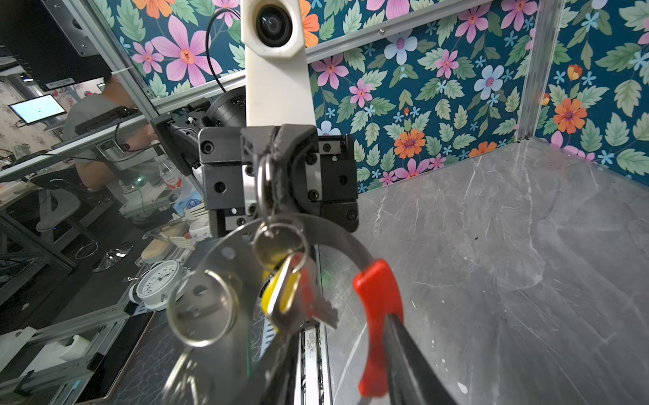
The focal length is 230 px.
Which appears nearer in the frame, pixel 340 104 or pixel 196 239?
pixel 340 104

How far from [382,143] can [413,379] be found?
70.5cm

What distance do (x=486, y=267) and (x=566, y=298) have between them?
113 mm

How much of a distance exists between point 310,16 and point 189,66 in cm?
30.9

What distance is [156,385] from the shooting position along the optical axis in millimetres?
432

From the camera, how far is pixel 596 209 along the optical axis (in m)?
0.47

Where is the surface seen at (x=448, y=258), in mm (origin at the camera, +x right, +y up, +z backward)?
(224, -123, -476)

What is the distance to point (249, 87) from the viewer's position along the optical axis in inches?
5.77

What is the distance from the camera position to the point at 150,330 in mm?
530

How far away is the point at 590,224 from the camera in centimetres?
44.6

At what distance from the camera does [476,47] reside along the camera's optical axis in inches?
24.53

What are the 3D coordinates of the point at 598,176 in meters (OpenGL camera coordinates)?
(0.603, 0.042, -0.532)

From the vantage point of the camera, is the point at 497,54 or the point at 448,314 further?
the point at 497,54

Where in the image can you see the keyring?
[337,235]

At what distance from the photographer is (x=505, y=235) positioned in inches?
18.91

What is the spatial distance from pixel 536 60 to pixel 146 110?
1.04 m

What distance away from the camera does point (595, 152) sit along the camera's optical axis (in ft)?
1.89

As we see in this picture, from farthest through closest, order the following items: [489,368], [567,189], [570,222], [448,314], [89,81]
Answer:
[89,81]
[567,189]
[570,222]
[448,314]
[489,368]
